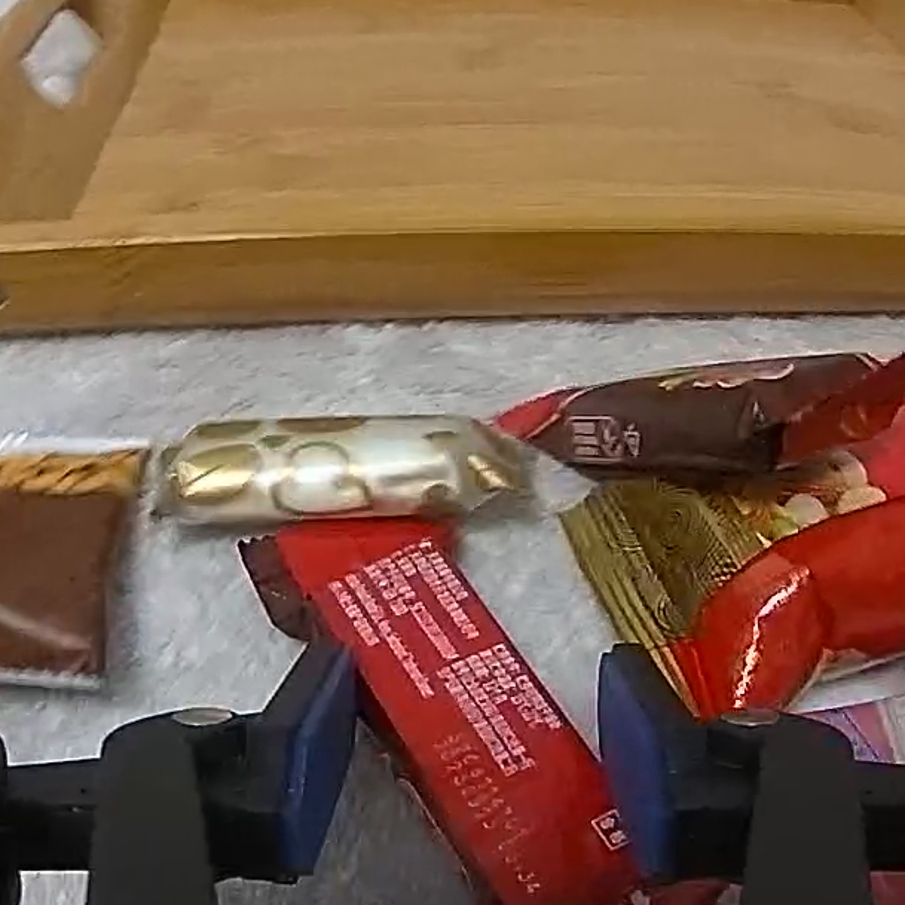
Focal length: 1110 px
Question: If the photo is flipped horizontally, on which side of the red-gold packet at pixel column 880, row 581 would the brown packet at pixel column 3, row 568 appear: right or left?
Answer: right

Question: A hand sweeping in sideways from the left side of the frame would come level with which one first, the gold-white bar at pixel column 329, row 476 or the brown packet at pixel column 3, row 568?
Answer: the brown packet

Question: Placing a thin print of this photo face down on a lightbox and looking down through the paper, which side would the red-gold packet at pixel column 880, row 581 appear on: right or left?
Answer: left

